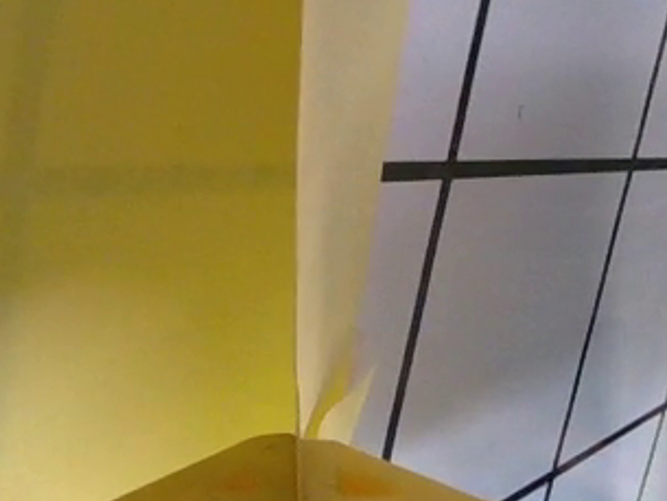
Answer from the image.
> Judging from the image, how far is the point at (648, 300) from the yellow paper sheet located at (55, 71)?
About 252mm.
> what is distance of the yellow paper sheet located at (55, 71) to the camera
Its depth is about 103mm.
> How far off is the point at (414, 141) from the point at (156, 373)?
Just about 68mm.
